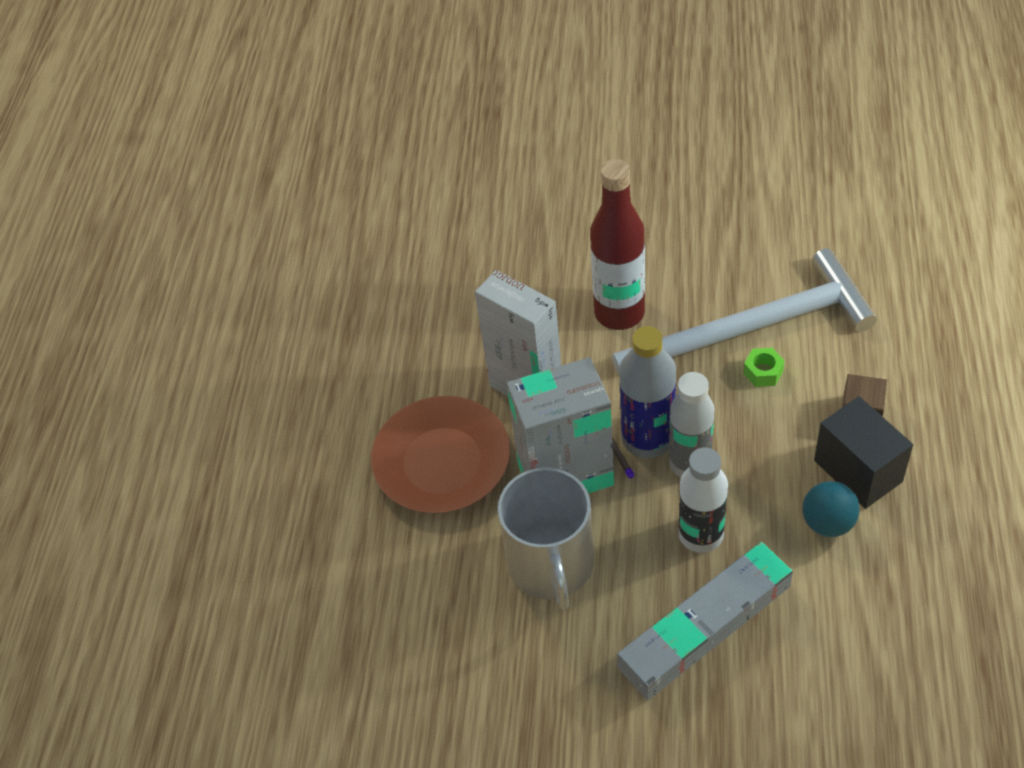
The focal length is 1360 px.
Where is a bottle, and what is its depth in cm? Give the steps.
Position in the image: (702, 502)
Endpoints: (679, 498), (726, 501)
Span in the image = sqrt((726 - 679)^2 + (501 - 498)^2) = 47 px
Physical span: about 4.6 cm
Distance from the camera = focal length * physical span / span in the image = 1360 * 4.6 / 47 = 133.1 cm
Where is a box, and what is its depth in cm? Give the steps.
Position in the image: (704, 620)
Endpoints: (629, 679), (779, 559)
Span in the image = sqrt((779 - 629)^2 + (679 - 559)^2) = 192 px
Physical span: about 19.4 cm
Distance from the camera = focal length * physical span / span in the image = 1360 * 19.4 / 192 = 137.4 cm
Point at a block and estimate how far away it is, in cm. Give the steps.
Position in the image: (862, 451)
Endpoints: (827, 418), (897, 484)
Span in the image = sqrt((897 - 827)^2 + (484 - 418)^2) = 96 px
Physical span: about 10.3 cm
Distance from the camera = focal length * physical span / span in the image = 1360 * 10.3 / 96 = 145.9 cm
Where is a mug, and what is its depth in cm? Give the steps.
Position in the image: (547, 520)
Endpoints: (541, 468), (550, 598)
Span in the image = sqrt((550 - 541)^2 + (598 - 468)^2) = 130 px
Physical span: about 13.4 cm
Distance from the camera = focal length * physical span / span in the image = 1360 * 13.4 / 130 = 140.2 cm
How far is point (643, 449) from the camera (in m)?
1.46
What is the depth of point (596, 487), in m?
1.45
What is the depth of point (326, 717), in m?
1.33
